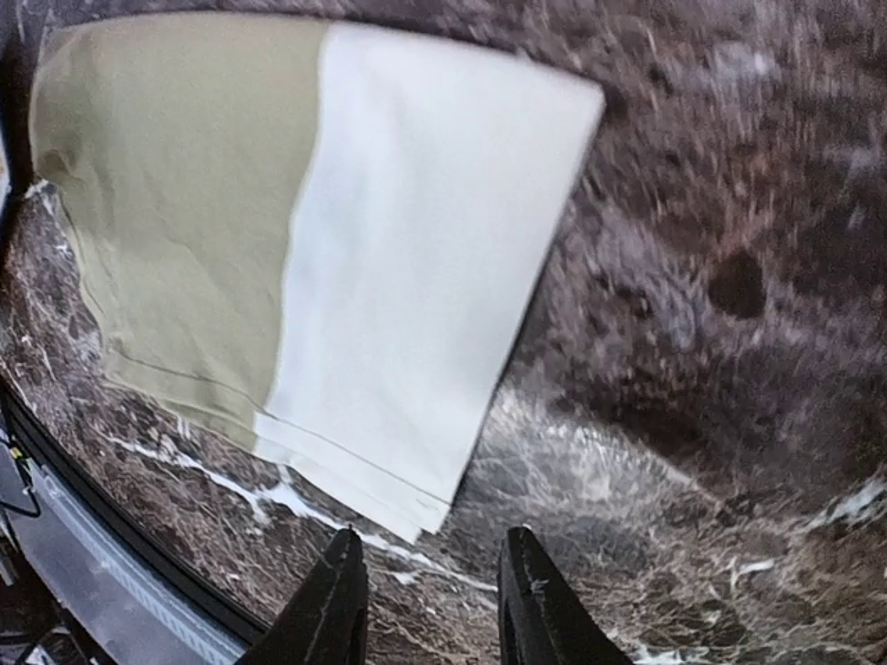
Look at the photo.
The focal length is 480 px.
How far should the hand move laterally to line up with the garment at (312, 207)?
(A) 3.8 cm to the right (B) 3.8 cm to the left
(B)
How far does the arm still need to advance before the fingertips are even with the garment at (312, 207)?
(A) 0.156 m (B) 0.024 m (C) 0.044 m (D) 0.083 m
(D)
